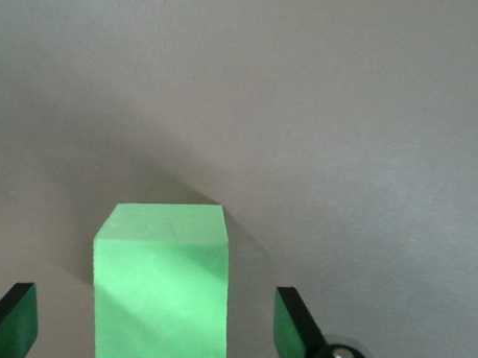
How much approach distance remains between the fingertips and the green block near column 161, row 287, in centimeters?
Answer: About 0.6 centimeters.
